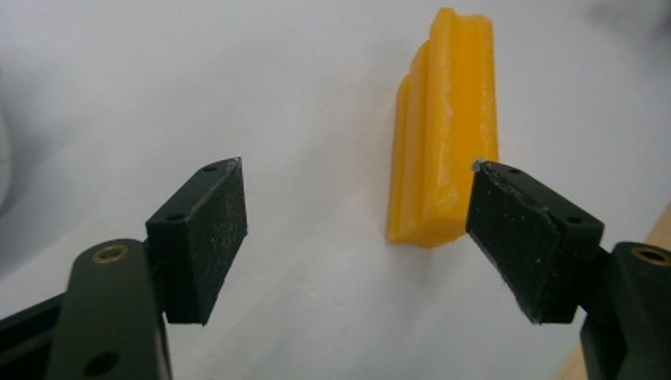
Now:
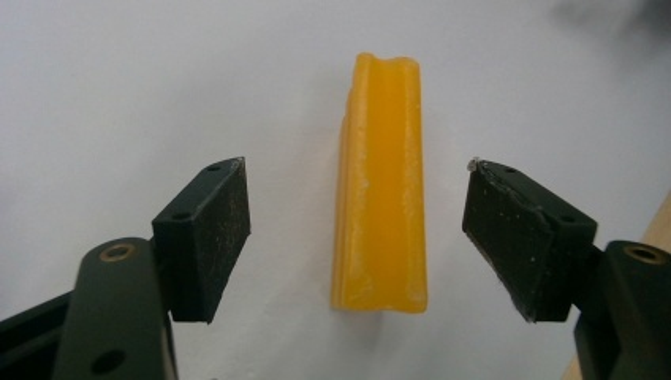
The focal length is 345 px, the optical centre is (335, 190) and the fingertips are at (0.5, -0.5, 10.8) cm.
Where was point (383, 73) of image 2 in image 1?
[462, 28]
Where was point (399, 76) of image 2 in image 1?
[476, 30]
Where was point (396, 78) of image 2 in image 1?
[473, 32]
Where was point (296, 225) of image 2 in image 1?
[356, 169]
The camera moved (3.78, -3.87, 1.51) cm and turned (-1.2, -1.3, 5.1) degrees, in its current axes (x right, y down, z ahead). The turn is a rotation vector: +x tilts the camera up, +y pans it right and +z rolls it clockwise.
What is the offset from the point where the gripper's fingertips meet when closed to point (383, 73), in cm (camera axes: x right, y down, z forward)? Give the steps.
Same point in image 1: (462, 28)
Lens distortion: small
With the camera's turn undone = (462, 28) rotated by (1.2, 1.3, -5.1) degrees = (457, 6)
Shift in x = 457 - 383 = 74 px
Pixels from centre = 457 - 335 = 122 px
Depth = (focal length * move right - pixels from centre * move ahead) / shift = (345 * 3.78 - 122 * 1.51) / 74 = (1304.1 - 184.22) / 74 = 1119.88 / 74 = 15.1 cm
Right of the camera = (x - centre x) * depth / focal length = (383 - 335) * 15.1 / 345 = 2.1 cm
Down from the camera = (y - centre y) * depth / focal length = (73 - 190) * 15.1 / 345 = -5.1 cm
From the fingertips = (right, down, depth) - fingertips = (2.1, -5.1, 15.1) - (0.5, -0.5, 10.8) = (1.6, -4.6, 4.3) cm
Would the fingertips close on that exact spot? no
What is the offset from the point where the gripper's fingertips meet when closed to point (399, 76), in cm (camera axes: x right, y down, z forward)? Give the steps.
Same point in image 1: (476, 30)
Lens distortion: small
With the camera's turn undone = (476, 30) rotated by (1.2, 1.3, -5.1) degrees = (471, 7)
Shift in x = 471 - 399 = 72 px
Pixels from centre = 471 - 335 = 136 px
Depth = (focal length * move right - pixels from centre * move ahead) / shift = (345 * 3.78 - 136 * 1.51) / 72 = (1304.1 - 205.36) / 72 = 1098.74 / 72 = 15.3 cm
Right of the camera = (x - centre x) * depth / focal length = (399 - 335) * 15.3 / 345 = 2.8 cm
Down from the camera = (y - centre y) * depth / focal length = (76 - 190) * 15.3 / 345 = -5.1 cm
From the fingertips = (right, down, depth) - fingertips = (2.8, -5.1, 15.3) - (0.5, -0.5, 10.8) = (2.3, -4.6, 4.5) cm
Would the fingertips close on that exact spot? no
